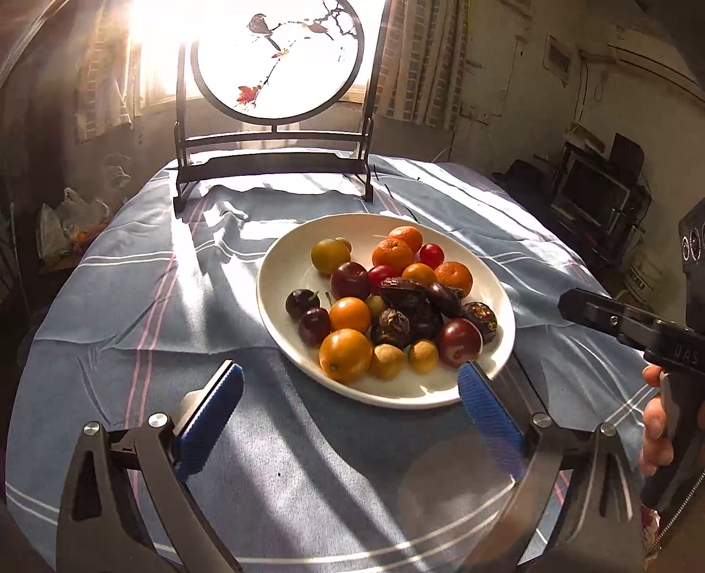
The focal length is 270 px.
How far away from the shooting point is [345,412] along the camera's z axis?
0.18 m

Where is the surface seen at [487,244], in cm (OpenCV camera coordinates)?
(23.1, -7.5, 41.1)

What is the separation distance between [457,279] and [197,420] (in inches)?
10.15

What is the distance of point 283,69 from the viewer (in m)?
0.34

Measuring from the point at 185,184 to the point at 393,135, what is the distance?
92.2 cm

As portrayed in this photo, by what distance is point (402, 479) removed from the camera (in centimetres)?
15.0

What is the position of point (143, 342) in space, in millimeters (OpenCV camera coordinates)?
(-189, 48, 192)

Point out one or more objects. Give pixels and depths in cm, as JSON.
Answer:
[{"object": "striped blue cloth", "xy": [155, 286], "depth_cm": 24.2}, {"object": "large orange", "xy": [344, 355], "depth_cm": 17.8}, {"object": "small red tomato", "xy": [431, 255], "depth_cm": 30.0}, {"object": "dark stand", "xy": [276, 133], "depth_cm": 40.5}, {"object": "white plate", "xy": [281, 282], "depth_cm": 25.2}]

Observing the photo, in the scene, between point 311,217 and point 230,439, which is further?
point 311,217

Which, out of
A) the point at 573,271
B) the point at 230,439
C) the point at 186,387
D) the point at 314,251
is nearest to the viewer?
the point at 230,439

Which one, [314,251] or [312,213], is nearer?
[314,251]

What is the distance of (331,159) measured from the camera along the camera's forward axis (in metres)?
0.47

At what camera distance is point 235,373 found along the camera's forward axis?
0.10 meters

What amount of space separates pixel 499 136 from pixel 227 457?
64.52 inches

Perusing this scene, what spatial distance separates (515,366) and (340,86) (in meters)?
0.51

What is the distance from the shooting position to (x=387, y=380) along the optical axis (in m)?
0.20

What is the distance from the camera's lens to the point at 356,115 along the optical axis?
99.3 centimetres

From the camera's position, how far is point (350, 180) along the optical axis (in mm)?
548
